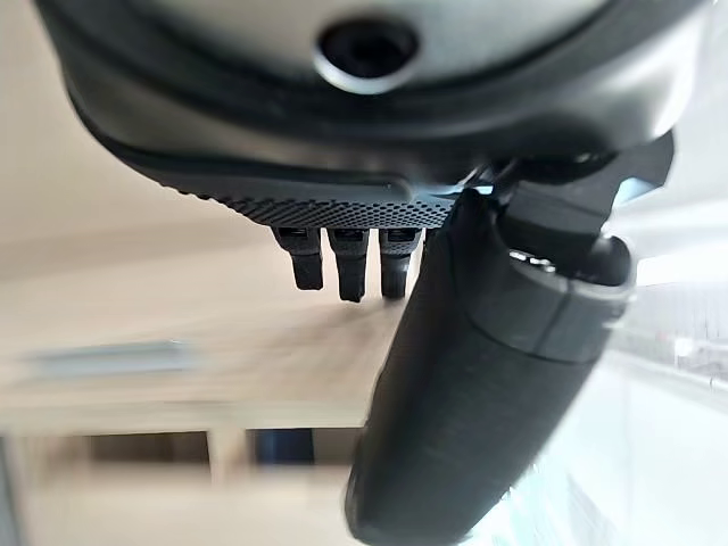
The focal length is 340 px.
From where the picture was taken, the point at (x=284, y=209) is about 0.082 m away.
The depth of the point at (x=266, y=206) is 0.078 m.
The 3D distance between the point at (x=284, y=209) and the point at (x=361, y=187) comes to 0.027 m.
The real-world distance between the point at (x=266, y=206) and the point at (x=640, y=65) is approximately 0.070 m.
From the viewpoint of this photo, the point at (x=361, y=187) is 0.063 m away.
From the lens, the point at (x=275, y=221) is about 0.092 m away.
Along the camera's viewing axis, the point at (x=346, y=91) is 0.051 m out.
